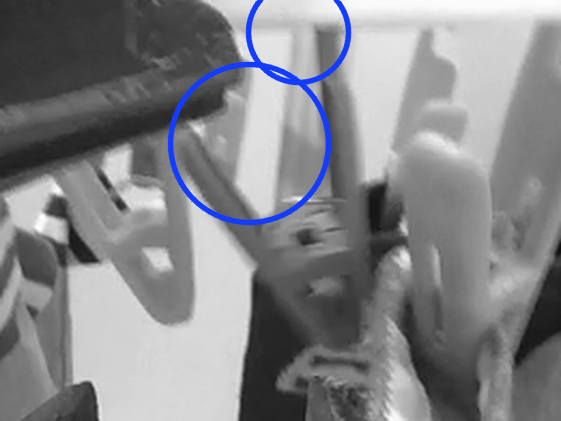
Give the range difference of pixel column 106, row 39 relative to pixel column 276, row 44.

-30.0 cm

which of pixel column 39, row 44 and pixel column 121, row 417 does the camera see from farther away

pixel column 121, row 417

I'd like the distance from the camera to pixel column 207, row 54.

14.0 cm

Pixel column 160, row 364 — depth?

59.9 cm

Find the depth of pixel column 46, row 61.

13.1 cm

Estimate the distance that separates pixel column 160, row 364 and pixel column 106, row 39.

48.8 cm

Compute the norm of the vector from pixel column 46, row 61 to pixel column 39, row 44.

0.3 cm

